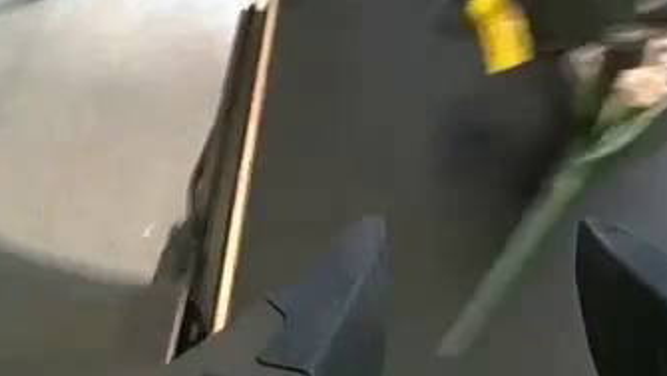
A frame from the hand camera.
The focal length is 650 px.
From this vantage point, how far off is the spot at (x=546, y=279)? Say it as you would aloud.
Three hundred fifty millimetres.
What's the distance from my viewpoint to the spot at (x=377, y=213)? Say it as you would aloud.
Three hundred eighty-seven millimetres.
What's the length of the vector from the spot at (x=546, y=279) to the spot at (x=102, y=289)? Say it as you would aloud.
Two hundred twenty-four millimetres.
